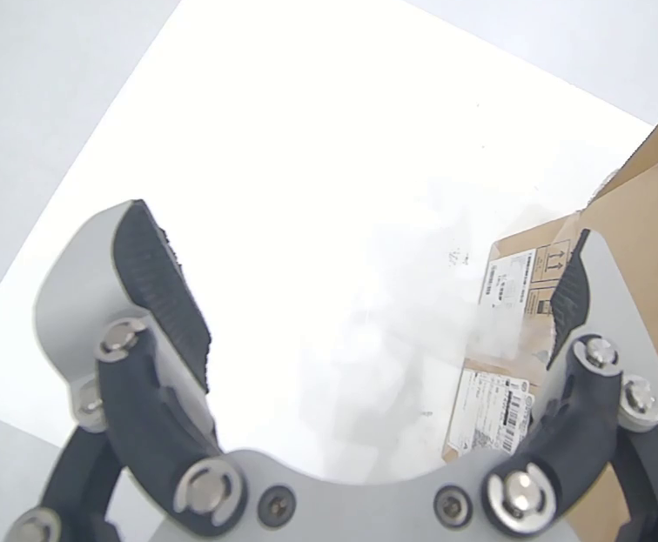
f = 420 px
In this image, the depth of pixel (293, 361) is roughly 43.4 centimeters.
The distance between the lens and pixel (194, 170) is 44.0 centimeters.
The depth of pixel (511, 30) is 116.9 centimeters.
